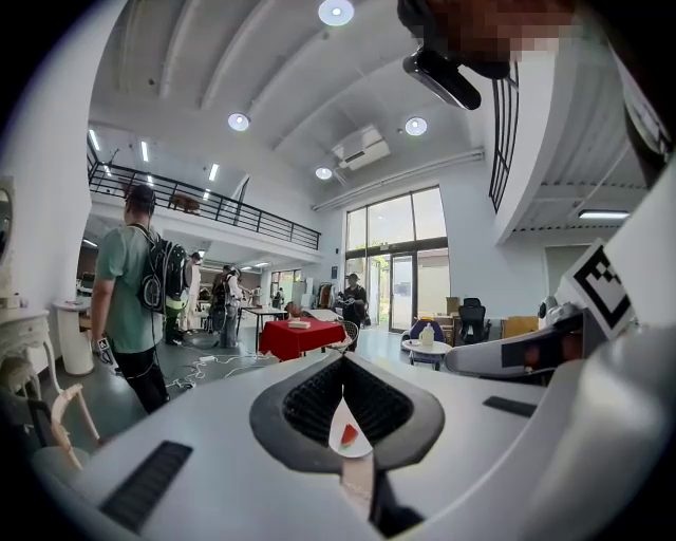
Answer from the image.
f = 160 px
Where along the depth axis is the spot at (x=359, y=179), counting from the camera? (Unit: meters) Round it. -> about 5.17m
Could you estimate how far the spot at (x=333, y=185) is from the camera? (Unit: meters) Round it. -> about 6.10m
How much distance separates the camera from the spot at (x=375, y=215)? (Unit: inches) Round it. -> about 207in
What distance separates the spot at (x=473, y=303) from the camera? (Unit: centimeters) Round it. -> about 228cm
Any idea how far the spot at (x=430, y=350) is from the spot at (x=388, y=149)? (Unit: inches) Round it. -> about 190in
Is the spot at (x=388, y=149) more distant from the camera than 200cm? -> yes
